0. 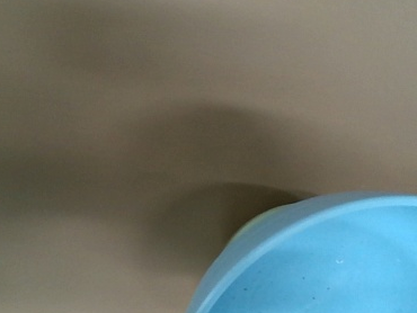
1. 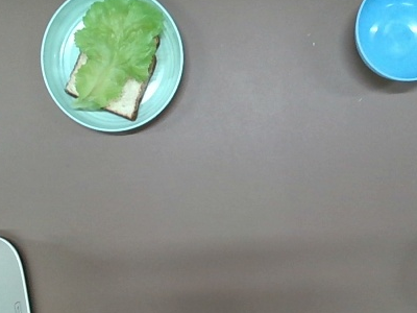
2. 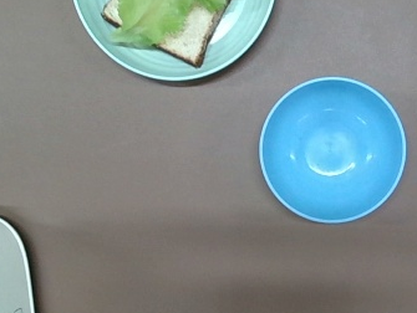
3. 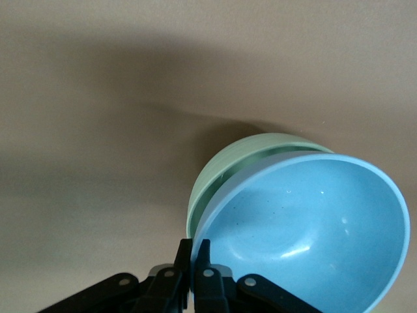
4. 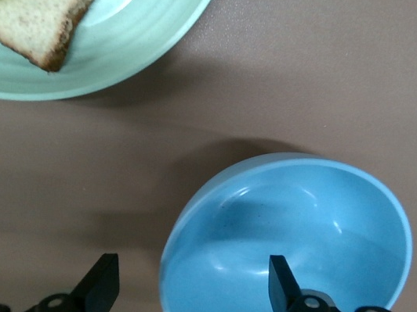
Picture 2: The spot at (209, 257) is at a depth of 51.9 centimetres.
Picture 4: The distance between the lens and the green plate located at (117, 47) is 15.8 centimetres.
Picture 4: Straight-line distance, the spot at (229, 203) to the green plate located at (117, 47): 11.2 centimetres.
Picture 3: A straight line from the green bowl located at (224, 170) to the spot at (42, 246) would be 19.3 centimetres long.
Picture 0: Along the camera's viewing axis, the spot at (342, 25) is 29.9 centimetres out.
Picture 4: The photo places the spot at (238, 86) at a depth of 18.0 centimetres.
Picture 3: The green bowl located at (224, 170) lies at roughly 16.9 centimetres from the camera.
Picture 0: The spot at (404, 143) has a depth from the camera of 35.4 centimetres.
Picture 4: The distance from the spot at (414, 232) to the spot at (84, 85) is 25.4 centimetres.
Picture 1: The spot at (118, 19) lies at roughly 57.8 centimetres from the camera.
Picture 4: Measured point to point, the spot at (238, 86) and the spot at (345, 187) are 8.5 centimetres apart.
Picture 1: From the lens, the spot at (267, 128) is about 58.0 centimetres away.
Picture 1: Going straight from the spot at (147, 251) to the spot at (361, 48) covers 40.5 centimetres.
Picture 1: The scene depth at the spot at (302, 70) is 57.9 centimetres.
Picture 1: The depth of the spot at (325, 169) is 57.3 centimetres.
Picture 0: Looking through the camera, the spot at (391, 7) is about 30.1 centimetres away.
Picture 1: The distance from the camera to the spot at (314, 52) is 57.8 centimetres.
